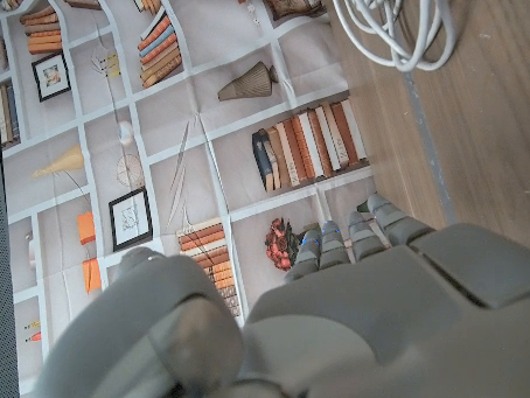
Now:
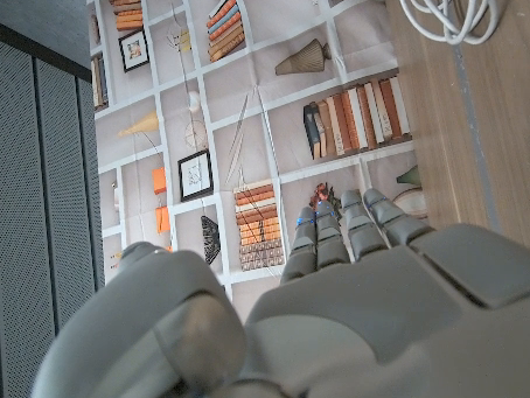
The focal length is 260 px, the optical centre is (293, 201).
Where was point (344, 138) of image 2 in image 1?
[299, 166]
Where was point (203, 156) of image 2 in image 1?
[139, 196]
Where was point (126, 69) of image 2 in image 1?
[42, 98]
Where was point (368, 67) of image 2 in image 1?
[318, 90]
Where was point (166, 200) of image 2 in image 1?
[95, 250]
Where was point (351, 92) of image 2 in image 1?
[302, 117]
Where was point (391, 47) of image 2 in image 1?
[340, 68]
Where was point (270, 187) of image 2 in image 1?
[219, 226]
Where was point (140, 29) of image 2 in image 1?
[59, 52]
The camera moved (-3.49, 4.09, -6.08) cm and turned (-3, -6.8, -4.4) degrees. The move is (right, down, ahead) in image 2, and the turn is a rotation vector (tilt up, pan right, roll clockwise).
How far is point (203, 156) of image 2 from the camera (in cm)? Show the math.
Match in image 1: (139, 196)
Lens distortion: small
Without the rotation = (139, 196) rotated by (3, 6.8, 4.4) degrees = (179, 173)
Parallax in x = 179 - 203 = -24 px
Pixels from centre = 179 - 293 = -114 px
Depth = (focal length × move right - pixels from centre × move ahead) / parallax = (260 × (-3.49) - (-114) × (-6.08)) / (-24) = (-907.4 - 693.12) / (-24) = -1600.52 / (-24) = 66.7 cm
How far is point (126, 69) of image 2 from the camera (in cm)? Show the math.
Match in image 1: (42, 98)
Lens distortion: small, but non-square pixels can throw off triangulation
Estimated depth ≈ 76.2 cm
